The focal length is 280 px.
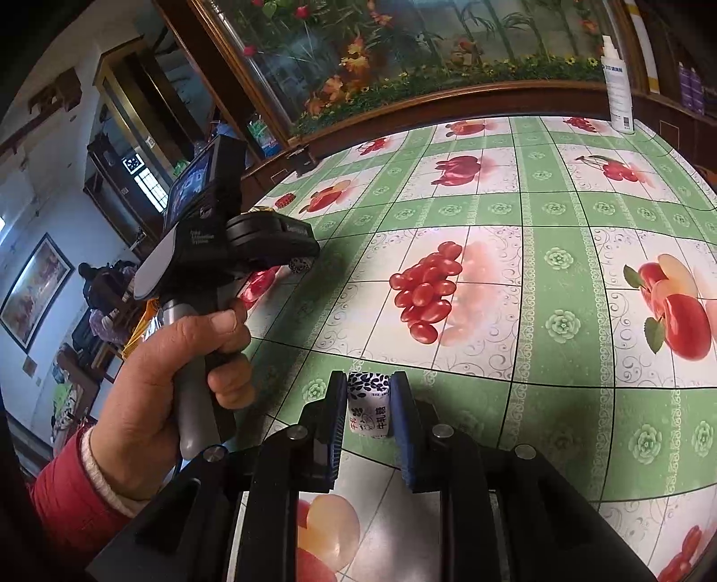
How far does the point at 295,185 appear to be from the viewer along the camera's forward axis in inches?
21.46

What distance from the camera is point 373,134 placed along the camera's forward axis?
1.095 metres

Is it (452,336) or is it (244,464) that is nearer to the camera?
(244,464)

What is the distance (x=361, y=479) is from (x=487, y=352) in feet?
0.324

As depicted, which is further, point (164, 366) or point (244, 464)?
point (164, 366)

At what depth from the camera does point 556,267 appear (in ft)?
0.516

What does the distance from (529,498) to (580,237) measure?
20.0 cm

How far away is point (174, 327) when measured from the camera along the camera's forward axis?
0.125 meters

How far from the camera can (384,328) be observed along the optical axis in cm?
18.8

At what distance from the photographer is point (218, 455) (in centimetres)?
6.4

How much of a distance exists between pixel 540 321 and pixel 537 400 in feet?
0.164

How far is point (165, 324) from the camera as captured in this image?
5.59 inches

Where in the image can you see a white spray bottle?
(617, 85)

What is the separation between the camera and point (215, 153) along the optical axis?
0.149 m

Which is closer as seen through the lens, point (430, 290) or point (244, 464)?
point (244, 464)

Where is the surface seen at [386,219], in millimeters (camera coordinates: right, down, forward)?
(21, -95, 283)

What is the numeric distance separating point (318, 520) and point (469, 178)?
343 mm

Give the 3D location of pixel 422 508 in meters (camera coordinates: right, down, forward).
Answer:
(0.027, 0.096, 0.105)
